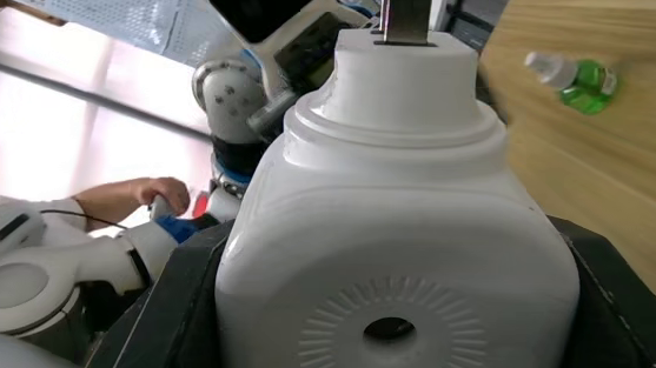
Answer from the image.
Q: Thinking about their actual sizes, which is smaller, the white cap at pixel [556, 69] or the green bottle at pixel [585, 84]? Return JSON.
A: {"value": "white cap"}
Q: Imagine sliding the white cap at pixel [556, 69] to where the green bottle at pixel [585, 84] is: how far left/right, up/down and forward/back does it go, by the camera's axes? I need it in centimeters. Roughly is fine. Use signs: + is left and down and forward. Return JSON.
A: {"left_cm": -3, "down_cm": 1, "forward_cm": 0}
